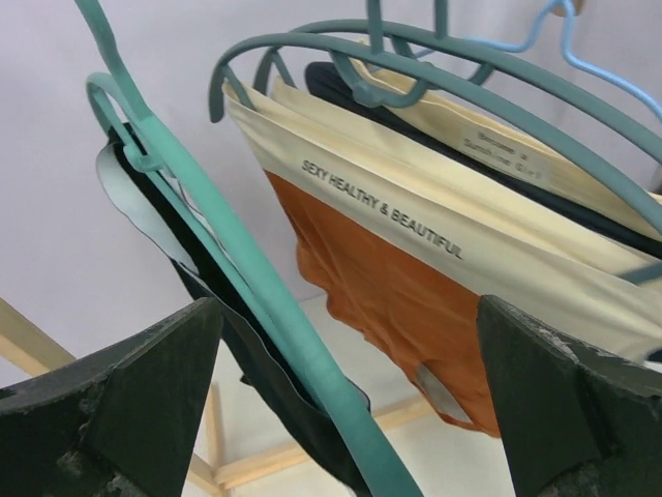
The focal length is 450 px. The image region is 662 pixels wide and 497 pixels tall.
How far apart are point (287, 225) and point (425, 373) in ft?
0.98

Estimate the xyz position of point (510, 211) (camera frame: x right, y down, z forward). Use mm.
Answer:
(94, -19, 228)

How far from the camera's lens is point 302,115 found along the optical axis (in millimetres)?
310

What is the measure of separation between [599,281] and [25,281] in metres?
0.60

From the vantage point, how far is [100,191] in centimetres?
49.7

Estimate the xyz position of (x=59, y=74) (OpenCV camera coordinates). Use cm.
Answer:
(-24.2, -15.6, 41.0)

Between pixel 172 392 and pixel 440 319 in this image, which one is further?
pixel 440 319

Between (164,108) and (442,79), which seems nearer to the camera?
(442,79)

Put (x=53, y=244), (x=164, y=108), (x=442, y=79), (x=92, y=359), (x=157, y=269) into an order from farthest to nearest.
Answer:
(x=157, y=269), (x=53, y=244), (x=164, y=108), (x=442, y=79), (x=92, y=359)

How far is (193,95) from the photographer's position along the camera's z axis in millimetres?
453

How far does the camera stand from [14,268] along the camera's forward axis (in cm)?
53.6

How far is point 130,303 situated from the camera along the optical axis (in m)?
0.62

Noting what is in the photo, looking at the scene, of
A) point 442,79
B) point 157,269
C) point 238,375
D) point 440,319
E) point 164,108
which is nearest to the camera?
point 442,79

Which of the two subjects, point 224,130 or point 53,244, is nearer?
point 224,130

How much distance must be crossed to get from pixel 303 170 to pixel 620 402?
0.27m

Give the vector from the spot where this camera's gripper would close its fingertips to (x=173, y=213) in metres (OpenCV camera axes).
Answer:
(-0.080, -0.035, 0.066)

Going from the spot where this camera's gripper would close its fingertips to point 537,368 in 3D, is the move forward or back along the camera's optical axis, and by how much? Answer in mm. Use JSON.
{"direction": "back", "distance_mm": 51}

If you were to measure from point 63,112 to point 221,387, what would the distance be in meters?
0.40

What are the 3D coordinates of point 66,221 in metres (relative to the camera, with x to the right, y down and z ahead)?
(-0.294, -0.031, 0.511)

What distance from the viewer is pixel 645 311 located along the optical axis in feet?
0.61

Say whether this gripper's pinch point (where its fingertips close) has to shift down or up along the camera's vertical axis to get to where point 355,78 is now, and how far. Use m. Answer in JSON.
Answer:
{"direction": "up", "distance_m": 0.104}

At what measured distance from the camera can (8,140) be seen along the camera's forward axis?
437 mm

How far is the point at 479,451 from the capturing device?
0.53m

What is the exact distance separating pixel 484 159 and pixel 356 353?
419 mm

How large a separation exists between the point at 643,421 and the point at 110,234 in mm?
568

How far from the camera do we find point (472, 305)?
276mm

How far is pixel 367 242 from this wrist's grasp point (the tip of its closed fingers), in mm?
169
